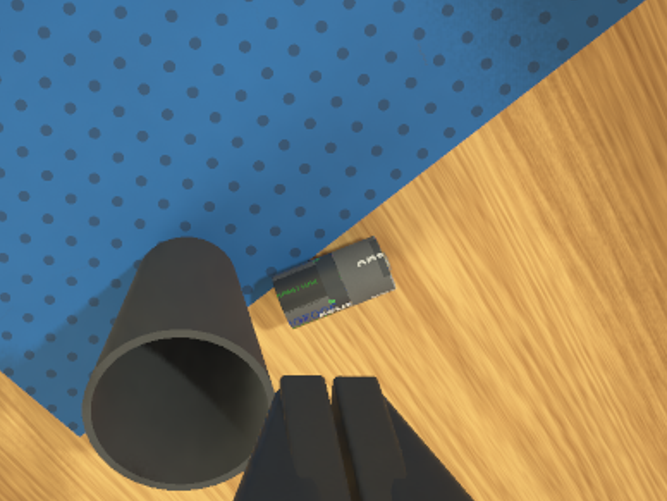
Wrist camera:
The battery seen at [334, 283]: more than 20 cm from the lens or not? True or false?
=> True.
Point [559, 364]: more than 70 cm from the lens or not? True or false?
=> False.
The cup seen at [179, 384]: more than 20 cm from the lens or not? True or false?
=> True.
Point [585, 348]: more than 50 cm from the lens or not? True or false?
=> False.
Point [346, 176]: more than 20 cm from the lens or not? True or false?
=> True.
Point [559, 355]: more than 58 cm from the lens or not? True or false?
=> False.
